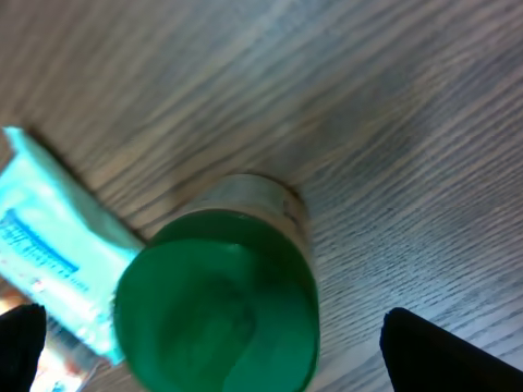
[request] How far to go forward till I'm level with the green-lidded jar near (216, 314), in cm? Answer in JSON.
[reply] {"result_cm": 0.9}
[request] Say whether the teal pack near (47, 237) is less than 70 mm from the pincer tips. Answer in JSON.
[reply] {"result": false}
